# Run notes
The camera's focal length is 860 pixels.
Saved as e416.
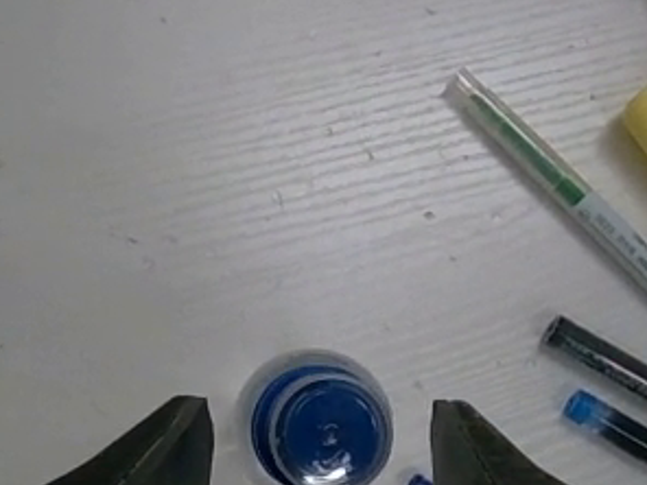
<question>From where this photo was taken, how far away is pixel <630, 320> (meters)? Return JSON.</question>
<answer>{"value_m": 0.253}</answer>
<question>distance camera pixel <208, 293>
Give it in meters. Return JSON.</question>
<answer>{"value_m": 0.247}</answer>
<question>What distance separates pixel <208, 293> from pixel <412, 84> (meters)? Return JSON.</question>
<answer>{"value_m": 0.088}</answer>
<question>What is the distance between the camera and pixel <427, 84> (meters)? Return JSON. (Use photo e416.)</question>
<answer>{"value_m": 0.264}</answer>
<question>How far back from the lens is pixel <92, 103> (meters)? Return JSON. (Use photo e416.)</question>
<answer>{"value_m": 0.256}</answer>
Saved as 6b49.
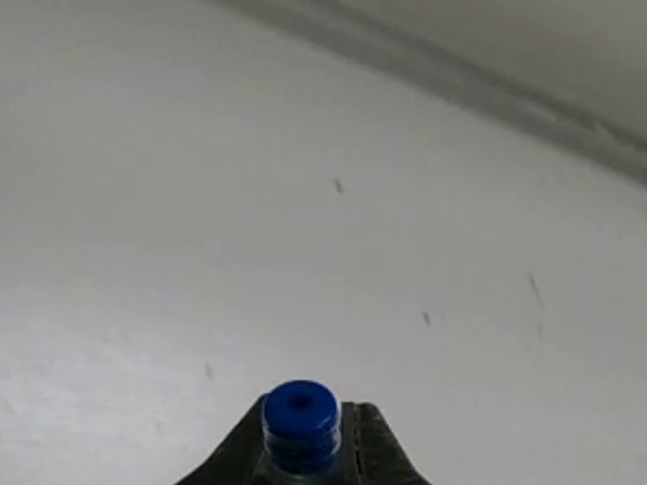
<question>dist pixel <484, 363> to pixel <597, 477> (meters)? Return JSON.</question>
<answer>{"value_m": 0.118}</answer>
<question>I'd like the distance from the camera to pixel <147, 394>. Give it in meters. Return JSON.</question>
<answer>{"value_m": 0.387}</answer>
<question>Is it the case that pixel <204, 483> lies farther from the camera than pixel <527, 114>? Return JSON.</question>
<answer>{"value": false}</answer>
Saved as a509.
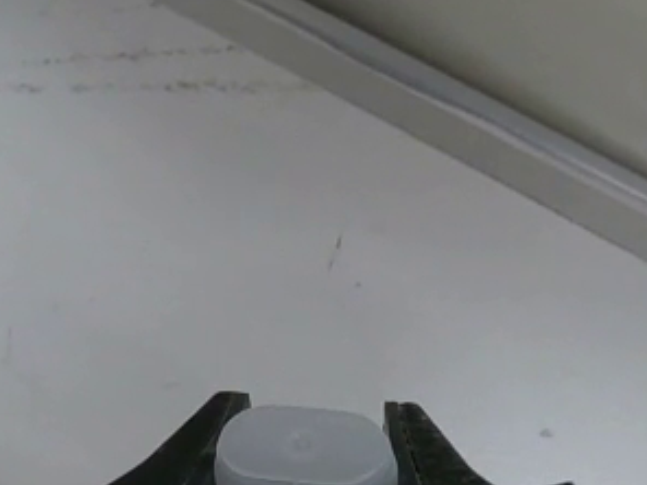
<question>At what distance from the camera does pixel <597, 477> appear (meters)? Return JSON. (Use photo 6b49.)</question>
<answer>{"value_m": 0.548}</answer>
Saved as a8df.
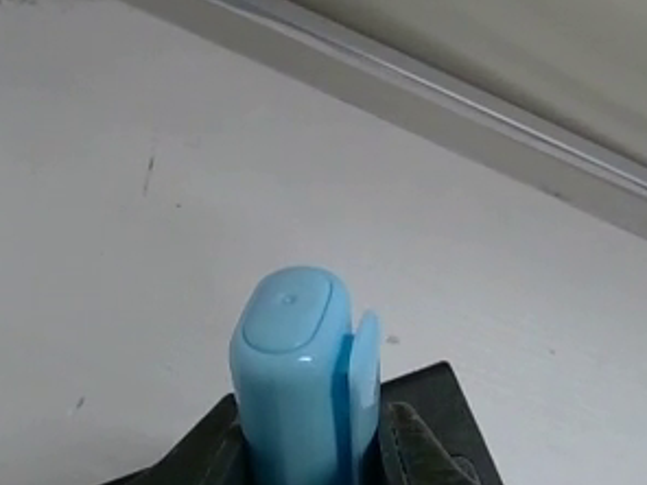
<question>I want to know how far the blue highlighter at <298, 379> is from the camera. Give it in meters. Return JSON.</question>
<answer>{"value_m": 0.112}</answer>
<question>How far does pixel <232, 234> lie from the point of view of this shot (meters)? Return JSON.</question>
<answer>{"value_m": 0.329}</answer>
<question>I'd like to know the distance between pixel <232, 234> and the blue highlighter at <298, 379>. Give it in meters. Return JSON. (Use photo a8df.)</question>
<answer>{"value_m": 0.220}</answer>
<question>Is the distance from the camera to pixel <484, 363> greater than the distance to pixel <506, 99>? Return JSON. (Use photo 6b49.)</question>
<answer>{"value": false}</answer>
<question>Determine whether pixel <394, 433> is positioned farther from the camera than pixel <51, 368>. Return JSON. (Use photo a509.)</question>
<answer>{"value": false}</answer>
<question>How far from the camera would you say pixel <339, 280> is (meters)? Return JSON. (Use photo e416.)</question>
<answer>{"value_m": 0.250}</answer>
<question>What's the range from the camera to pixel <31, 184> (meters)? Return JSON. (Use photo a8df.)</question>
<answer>{"value_m": 0.315}</answer>
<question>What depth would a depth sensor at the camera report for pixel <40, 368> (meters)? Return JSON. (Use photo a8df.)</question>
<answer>{"value_m": 0.289}</answer>
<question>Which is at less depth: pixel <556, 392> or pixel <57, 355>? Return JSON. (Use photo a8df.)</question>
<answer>{"value": "pixel <57, 355>"}</answer>
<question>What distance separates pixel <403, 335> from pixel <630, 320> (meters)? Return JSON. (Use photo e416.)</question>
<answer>{"value_m": 0.070}</answer>
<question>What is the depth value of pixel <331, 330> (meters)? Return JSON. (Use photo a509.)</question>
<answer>{"value_m": 0.341}</answer>
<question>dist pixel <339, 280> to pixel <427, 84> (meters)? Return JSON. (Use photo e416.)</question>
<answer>{"value_m": 0.066}</answer>
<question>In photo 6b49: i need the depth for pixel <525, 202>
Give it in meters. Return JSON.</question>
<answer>{"value_m": 0.599}</answer>
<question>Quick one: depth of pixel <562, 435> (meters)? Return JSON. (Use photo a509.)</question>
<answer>{"value_m": 0.333}</answer>
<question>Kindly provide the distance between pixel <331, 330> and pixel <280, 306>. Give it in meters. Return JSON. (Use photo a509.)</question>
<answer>{"value_m": 0.022}</answer>
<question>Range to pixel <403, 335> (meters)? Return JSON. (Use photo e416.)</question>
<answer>{"value_m": 0.248}</answer>
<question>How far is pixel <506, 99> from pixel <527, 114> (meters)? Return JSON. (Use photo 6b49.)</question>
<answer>{"value_m": 0.023}</answer>
